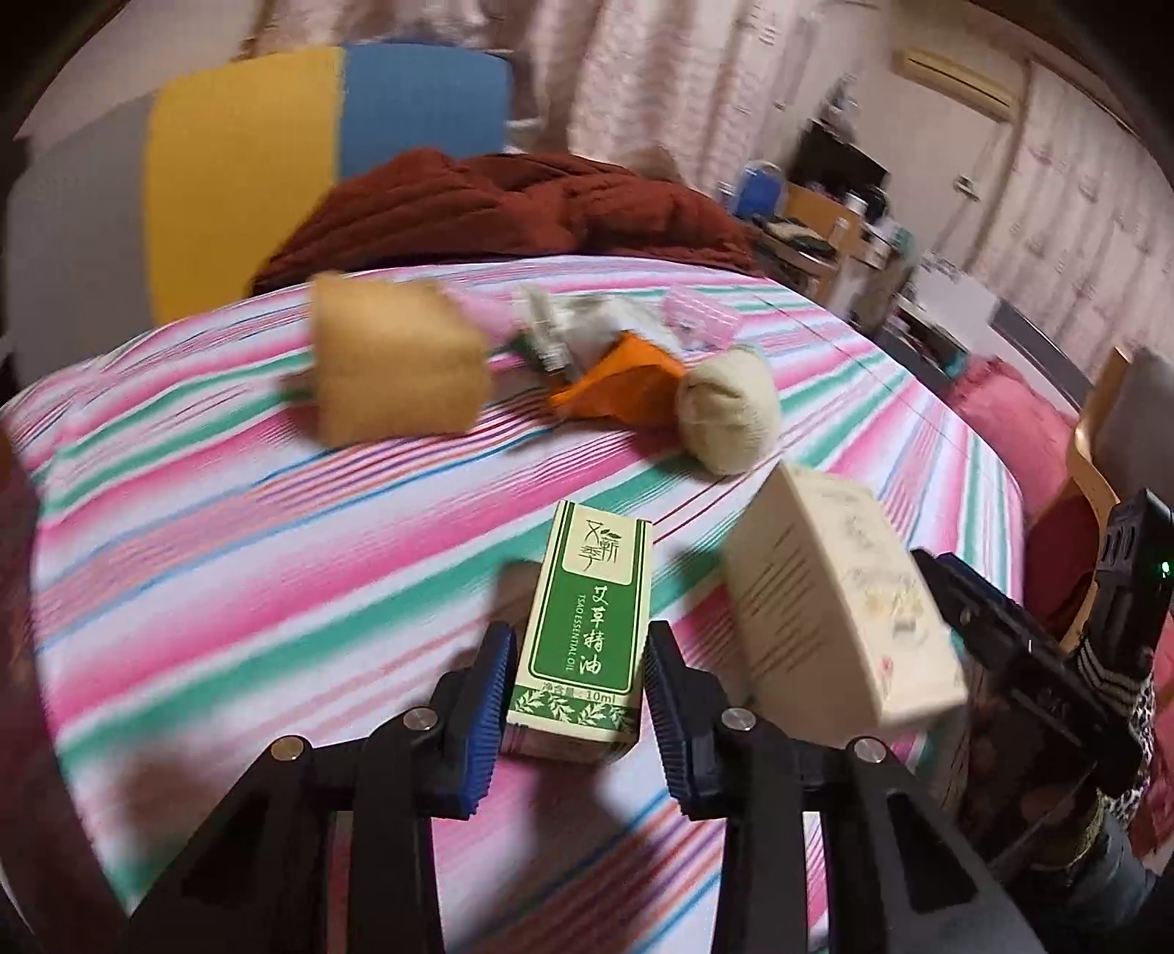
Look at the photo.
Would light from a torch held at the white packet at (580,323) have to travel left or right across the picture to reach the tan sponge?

Left

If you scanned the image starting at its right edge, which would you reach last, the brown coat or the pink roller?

The brown coat

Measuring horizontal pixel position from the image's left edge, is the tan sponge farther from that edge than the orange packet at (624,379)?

No

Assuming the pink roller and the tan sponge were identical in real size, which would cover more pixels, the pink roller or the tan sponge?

The tan sponge

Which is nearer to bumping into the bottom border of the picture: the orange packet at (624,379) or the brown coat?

The orange packet

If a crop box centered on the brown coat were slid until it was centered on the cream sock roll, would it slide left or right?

Right

